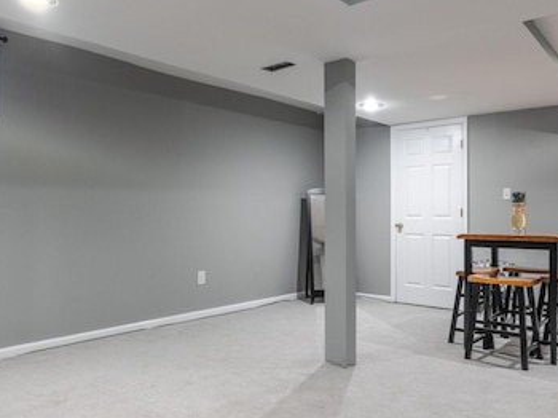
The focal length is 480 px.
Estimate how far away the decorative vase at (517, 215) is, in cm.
361.3
